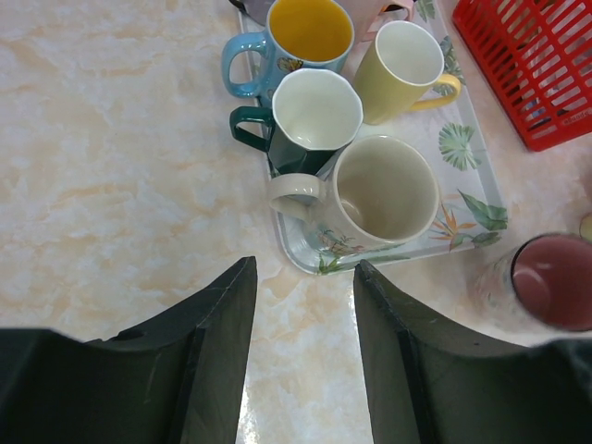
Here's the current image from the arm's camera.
breadth of the beige mug seen at [376, 199]: 3.2 inches
the dark green mug seen at [313, 117] breadth: 3.0 inches
sensor-to-yellow mug seen at [401, 65] distance: 16.1 inches
the dark green mug seen at [313, 117] max extent: 4.3 inches
distance from the yellow mug seen at [401, 65] to the blue mug seen at [307, 32]: 4.5 inches
physical length of the beige mug seen at [376, 199]: 5.0 inches
